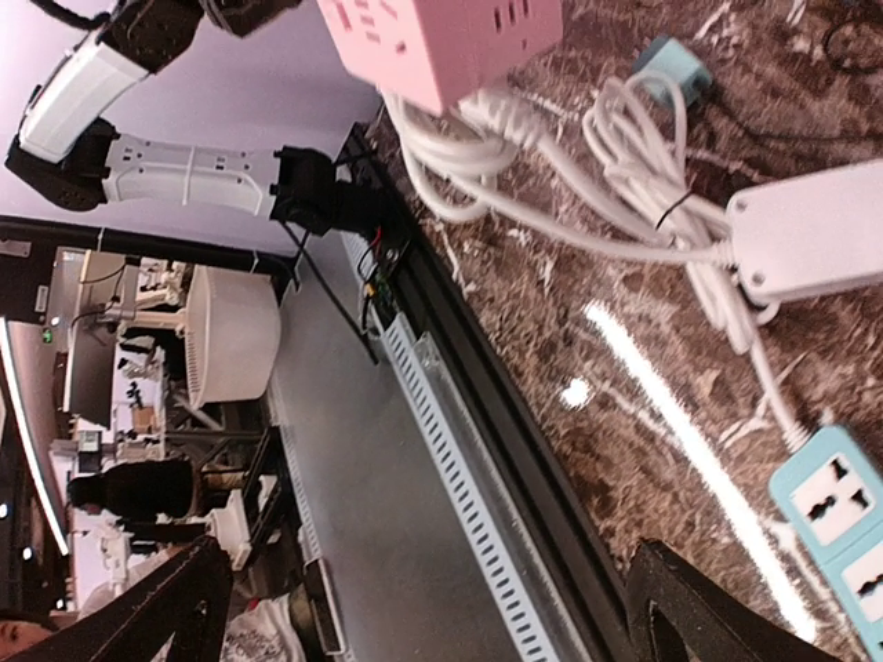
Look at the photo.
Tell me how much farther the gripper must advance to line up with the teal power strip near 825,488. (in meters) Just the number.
0.051
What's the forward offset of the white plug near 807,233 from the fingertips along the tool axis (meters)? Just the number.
0.100
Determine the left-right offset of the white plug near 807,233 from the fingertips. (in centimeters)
right 16.6
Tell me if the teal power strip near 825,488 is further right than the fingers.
yep
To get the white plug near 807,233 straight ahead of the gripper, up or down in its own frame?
up
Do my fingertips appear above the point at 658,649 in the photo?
yep
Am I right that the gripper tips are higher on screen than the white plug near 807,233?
nope
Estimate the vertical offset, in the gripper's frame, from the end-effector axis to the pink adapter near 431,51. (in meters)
up 0.107
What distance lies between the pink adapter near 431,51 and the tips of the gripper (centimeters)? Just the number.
13.1
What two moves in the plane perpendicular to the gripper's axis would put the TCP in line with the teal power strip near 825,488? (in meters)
right 0.187, down 0.049
